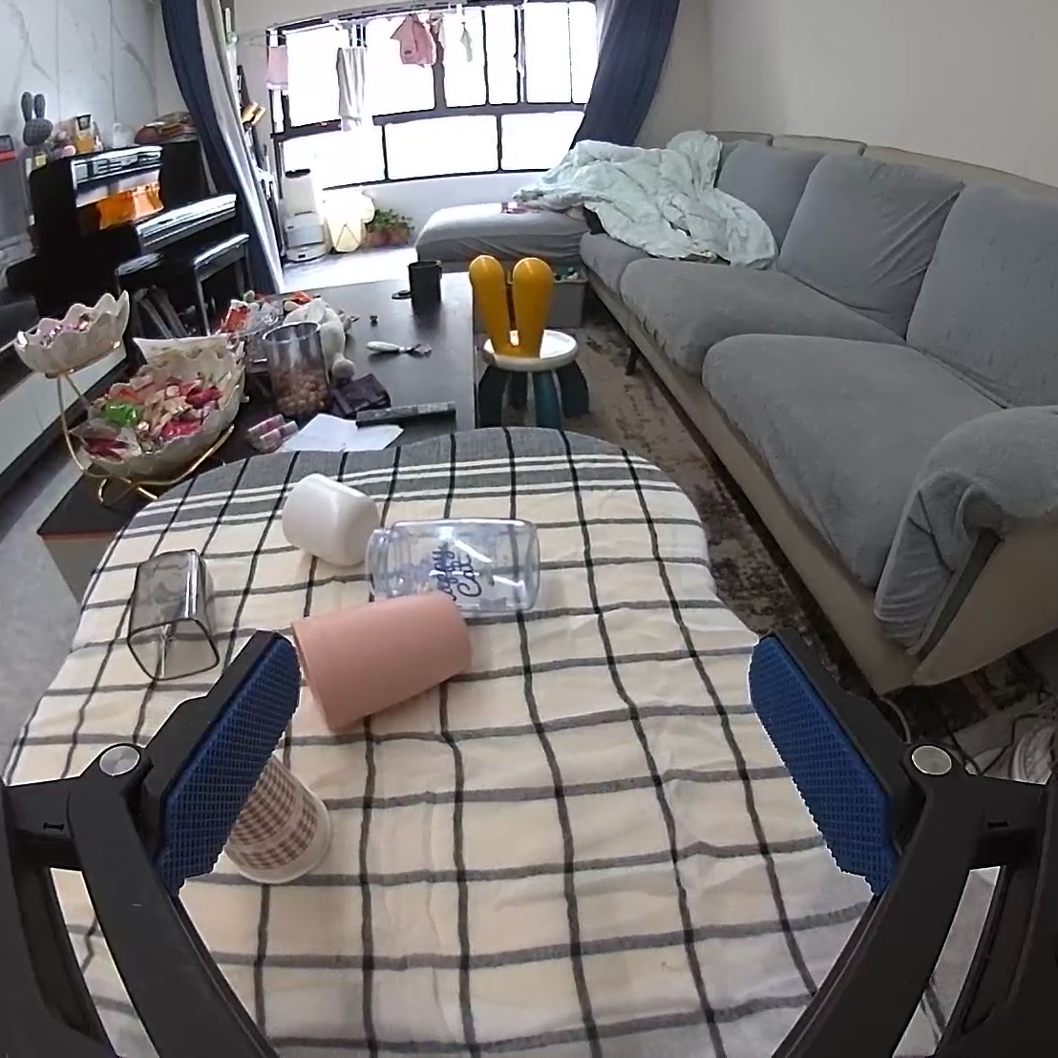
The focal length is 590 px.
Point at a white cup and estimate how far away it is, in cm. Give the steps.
Pixel: (327, 517)
Edges: (314, 555), (344, 484)
Span in the image = sqrt((344 - 314)^2 + (555 - 484)^2) = 77 px
Physical span ≈ 6.4 cm
Depth = focal length * physical span / span in the image = 590 * 6.4 / 77 = 49.0 cm
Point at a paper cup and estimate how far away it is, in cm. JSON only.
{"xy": [279, 835], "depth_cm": 24.7}
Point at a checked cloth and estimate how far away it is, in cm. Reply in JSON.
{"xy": [576, 853], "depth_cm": 27.9}
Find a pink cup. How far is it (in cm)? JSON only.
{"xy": [364, 659], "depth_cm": 33.5}
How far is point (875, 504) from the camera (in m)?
0.698
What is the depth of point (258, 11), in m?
2.973
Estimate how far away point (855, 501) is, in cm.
73.1
